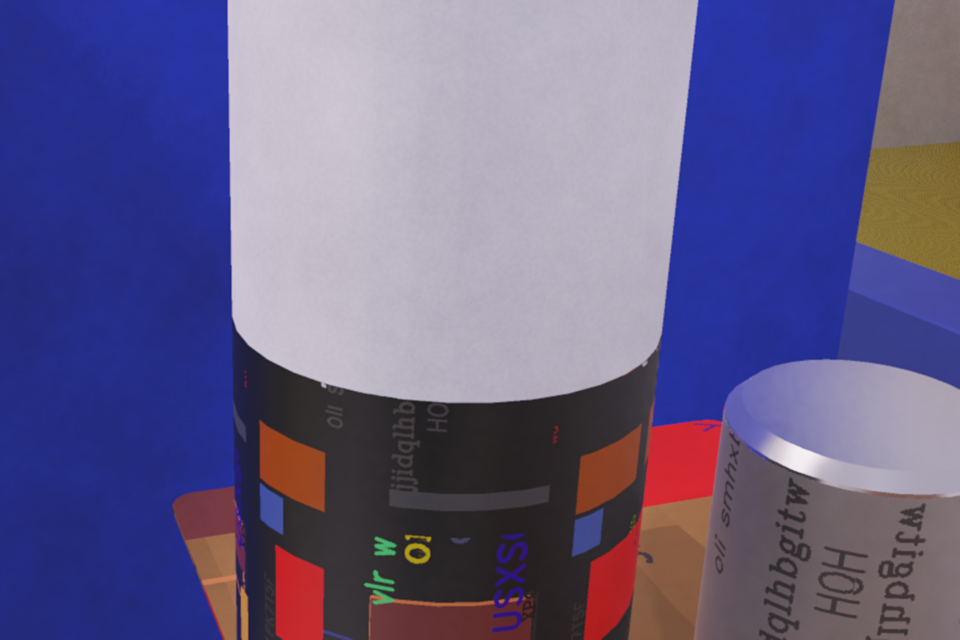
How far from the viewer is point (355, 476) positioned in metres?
0.257

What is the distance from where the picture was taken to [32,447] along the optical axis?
62.5 cm

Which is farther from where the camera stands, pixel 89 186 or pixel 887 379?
pixel 89 186

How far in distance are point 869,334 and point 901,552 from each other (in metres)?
1.949

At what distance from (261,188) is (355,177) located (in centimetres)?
2.3

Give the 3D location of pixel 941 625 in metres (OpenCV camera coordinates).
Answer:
(0.115, 0.076, 0.347)

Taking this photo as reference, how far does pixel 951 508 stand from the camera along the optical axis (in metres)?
0.333

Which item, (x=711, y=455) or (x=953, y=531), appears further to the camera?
(x=711, y=455)

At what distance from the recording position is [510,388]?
0.818ft

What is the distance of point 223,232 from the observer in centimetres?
64.5

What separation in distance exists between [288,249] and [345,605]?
0.071 m

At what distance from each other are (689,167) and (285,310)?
1.928ft

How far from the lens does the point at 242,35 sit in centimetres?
24.7

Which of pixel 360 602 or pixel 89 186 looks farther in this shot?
pixel 89 186

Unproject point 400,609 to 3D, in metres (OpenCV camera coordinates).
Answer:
(-0.015, 0.055, 0.265)

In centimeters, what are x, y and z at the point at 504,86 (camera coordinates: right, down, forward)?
(0.4, -3.8, 22.8)

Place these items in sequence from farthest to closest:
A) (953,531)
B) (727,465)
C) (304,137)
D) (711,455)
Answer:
(711,455), (727,465), (953,531), (304,137)

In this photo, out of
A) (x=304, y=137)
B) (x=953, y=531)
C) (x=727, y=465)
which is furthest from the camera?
(x=727, y=465)

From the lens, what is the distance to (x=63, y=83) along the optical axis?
57.7 centimetres

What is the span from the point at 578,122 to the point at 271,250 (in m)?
0.061

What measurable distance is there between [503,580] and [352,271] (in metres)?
0.067

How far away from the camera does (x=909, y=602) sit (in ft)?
1.118

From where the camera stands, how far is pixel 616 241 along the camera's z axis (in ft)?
0.817
